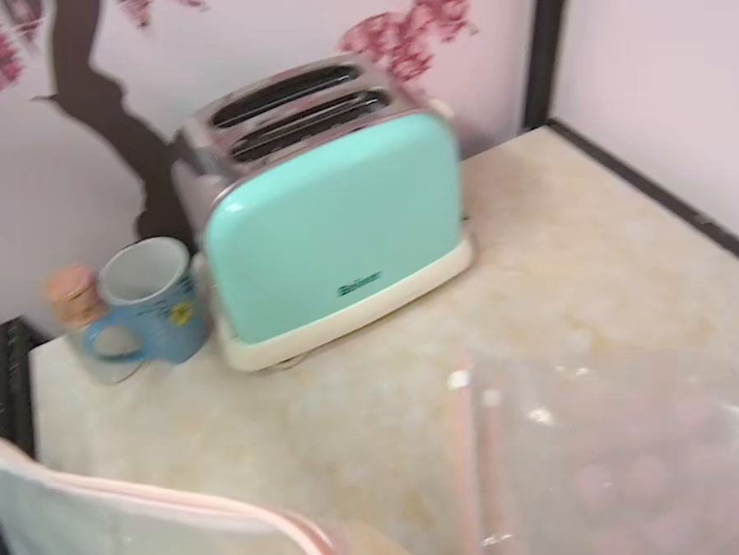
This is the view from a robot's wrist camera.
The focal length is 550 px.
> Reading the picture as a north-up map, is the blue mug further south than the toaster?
yes
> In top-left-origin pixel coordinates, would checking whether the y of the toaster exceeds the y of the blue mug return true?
no
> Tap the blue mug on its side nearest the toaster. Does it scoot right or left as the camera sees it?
left
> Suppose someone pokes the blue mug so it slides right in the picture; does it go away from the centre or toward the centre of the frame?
toward the centre
